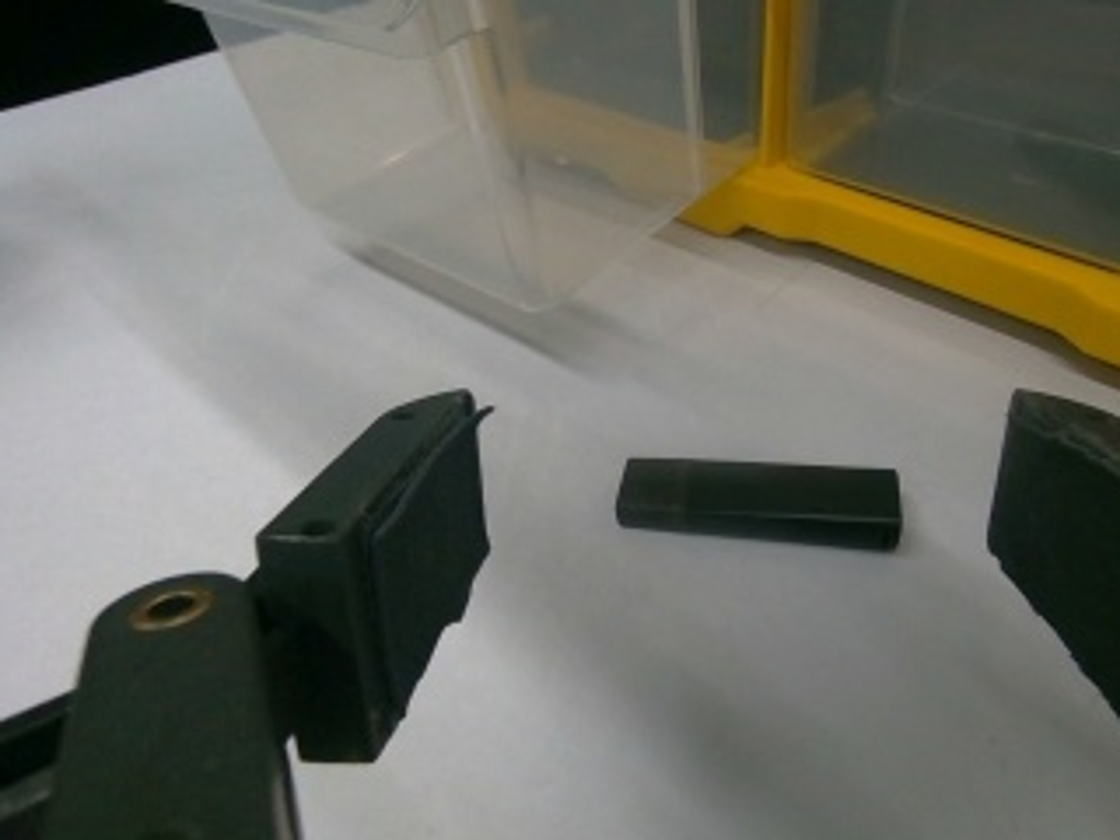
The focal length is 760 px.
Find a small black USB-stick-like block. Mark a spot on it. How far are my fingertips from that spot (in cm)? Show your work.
Where the fingertips would meet: pixel (738, 464), depth ≈ 11.2 cm
Small black USB-stick-like block: pixel (761, 505), depth ≈ 16.2 cm
Ahead = object depth - fingertip depth = 16.2 - 11.2 = 5.0 cm
Right of the fingertips ≈ 0.9 cm
Down from the fingertips ≈ 1.2 cm
Distance = sqrt(ahead^2 + right^2 + down^2) = sqrt(5.0^2 + 0.9^2 + 1.2^2) = 5.2 cm
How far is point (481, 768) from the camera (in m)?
0.134
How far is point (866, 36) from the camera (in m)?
0.202
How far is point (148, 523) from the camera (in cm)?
17.7
